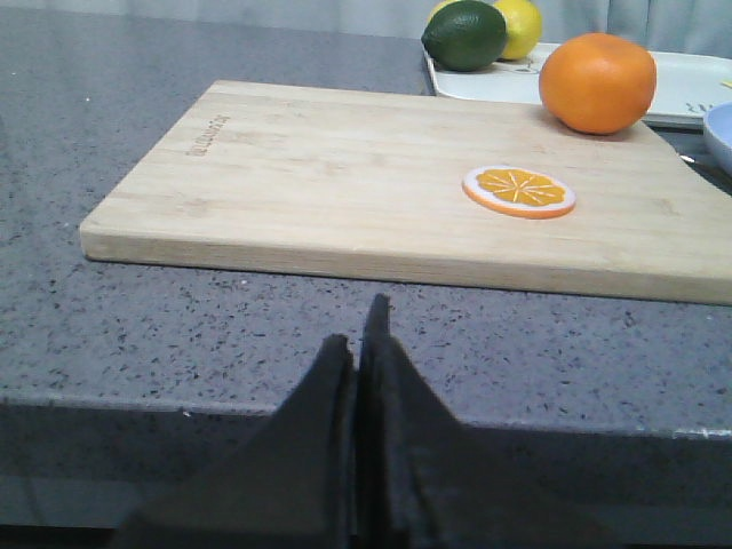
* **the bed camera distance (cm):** Not in frame
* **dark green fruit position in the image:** (x=466, y=32)
